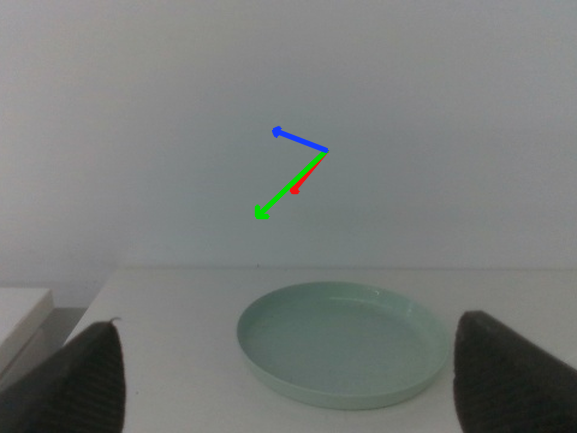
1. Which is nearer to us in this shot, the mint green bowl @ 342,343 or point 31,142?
Of the mint green bowl @ 342,343 and point 31,142, the shallower in depth is the mint green bowl @ 342,343.
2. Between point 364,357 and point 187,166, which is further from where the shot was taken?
Ranking point 187,166 and point 364,357 by depth, the farther comes out as point 187,166.
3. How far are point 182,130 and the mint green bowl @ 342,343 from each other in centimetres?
The distance from point 182,130 to the mint green bowl @ 342,343 is 29.2 centimetres.
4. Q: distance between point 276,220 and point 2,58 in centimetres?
Taking depth into account, point 276,220 and point 2,58 are 34.9 centimetres apart.
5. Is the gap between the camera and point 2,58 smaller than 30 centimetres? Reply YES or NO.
NO
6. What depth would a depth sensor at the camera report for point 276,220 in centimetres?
From the lens, point 276,220 is about 64.5 centimetres away.
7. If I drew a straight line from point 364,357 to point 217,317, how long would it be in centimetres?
The actual distance between point 364,357 and point 217,317 is close to 15.7 centimetres.
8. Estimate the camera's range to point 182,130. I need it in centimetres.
The z-distance from the camera to point 182,130 is 60.9 centimetres.
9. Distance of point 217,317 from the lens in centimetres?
From the lens, point 217,317 is about 55.3 centimetres away.
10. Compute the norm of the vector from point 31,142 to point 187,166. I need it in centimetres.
The straight-line distance between point 31,142 and point 187,166 is 17.8 centimetres.
